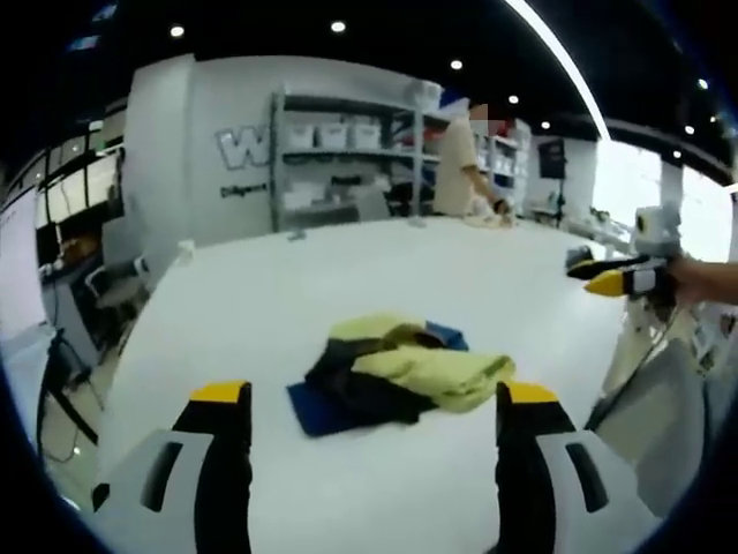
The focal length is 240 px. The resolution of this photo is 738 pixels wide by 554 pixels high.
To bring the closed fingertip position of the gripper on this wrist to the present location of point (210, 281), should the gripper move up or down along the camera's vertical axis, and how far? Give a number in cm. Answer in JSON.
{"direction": "up", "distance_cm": 4.1}

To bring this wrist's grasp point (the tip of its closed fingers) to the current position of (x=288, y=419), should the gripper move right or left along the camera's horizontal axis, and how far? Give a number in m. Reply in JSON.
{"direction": "left", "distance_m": 0.101}

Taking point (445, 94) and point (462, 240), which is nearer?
point (462, 240)

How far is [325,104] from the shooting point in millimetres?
2050

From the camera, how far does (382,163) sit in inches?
118.05

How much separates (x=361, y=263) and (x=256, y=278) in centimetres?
30.4

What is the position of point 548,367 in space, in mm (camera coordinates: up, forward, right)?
(-150, 318, 290)

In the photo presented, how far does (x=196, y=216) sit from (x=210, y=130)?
3.048ft

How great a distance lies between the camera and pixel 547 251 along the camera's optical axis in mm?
968

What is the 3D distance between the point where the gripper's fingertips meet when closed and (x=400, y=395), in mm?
170

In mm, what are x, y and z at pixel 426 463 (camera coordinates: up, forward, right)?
(-195, 202, 54)

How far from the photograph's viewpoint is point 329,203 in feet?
7.314

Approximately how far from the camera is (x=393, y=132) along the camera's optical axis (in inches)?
113.87

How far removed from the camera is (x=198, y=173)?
190.6cm

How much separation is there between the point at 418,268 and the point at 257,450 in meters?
0.605

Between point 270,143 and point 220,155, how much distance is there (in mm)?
563

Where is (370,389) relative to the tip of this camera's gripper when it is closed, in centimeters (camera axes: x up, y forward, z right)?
(-7.5, 13.4, -0.2)

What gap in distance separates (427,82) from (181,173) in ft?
9.421

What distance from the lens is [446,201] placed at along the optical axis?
1568 millimetres

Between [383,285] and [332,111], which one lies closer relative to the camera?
[383,285]

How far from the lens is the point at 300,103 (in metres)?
1.924

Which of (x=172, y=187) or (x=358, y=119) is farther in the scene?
(x=358, y=119)

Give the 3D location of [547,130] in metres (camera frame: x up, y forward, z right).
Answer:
(3.127, 3.582, 3.674)

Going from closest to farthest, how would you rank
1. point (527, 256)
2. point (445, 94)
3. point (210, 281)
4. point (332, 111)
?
point (210, 281)
point (527, 256)
point (332, 111)
point (445, 94)

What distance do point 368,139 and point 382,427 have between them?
247.6cm

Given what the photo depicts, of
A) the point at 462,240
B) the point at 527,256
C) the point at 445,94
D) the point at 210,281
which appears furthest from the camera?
the point at 445,94

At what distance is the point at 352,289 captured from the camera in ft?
1.883
